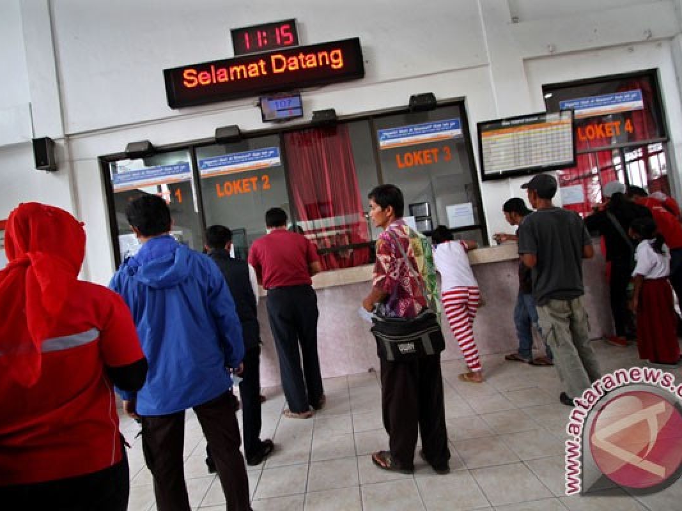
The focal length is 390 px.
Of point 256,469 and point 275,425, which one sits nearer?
point 256,469

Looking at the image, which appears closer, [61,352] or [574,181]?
[61,352]

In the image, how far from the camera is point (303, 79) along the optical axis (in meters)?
4.09

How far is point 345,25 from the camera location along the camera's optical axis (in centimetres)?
428

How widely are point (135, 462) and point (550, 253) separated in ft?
11.2

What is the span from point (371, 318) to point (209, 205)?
114 inches

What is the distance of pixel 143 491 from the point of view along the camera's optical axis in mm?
2441

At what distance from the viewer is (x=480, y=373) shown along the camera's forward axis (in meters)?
3.54

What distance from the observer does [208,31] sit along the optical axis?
425 cm

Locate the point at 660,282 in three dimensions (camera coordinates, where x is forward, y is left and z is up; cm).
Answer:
(323, -256, -22)

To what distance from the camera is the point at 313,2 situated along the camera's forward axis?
14.0ft

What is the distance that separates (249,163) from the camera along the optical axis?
437cm

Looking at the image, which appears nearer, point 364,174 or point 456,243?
point 456,243

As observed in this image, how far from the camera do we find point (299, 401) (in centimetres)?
314

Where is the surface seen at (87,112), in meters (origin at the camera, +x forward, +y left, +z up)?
(4.21, 2.76, 1.56)

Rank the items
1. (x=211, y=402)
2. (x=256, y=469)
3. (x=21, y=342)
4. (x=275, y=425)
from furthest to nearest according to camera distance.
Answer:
(x=275, y=425)
(x=256, y=469)
(x=211, y=402)
(x=21, y=342)

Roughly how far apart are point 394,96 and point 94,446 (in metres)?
4.11

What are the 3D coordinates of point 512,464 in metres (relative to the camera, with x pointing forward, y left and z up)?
(2.16, -0.92, -1.13)

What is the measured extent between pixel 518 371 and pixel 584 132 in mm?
2773

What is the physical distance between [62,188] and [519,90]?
16.4 feet

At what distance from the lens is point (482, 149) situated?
4.21 meters

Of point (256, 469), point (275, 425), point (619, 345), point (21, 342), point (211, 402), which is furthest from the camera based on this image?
point (619, 345)

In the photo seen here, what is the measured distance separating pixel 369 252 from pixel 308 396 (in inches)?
66.7
